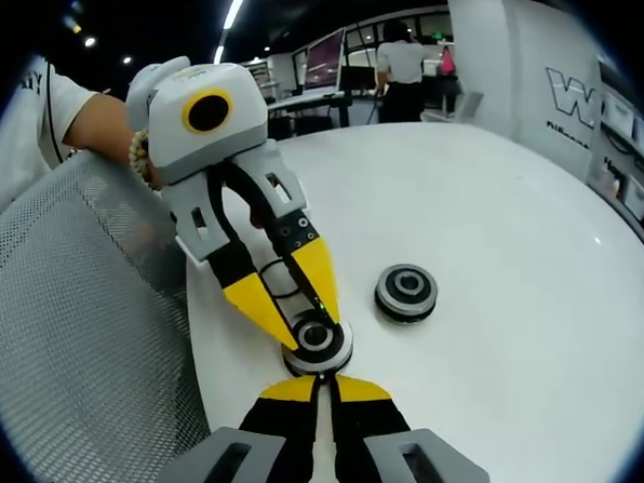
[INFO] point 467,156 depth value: 41.6 centimetres.
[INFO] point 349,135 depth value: 54.7 centimetres.
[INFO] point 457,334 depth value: 12.6 centimetres.
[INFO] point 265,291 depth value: 11.1 centimetres.
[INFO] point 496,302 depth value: 14.0 centimetres.
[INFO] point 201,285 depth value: 18.5 centimetres.
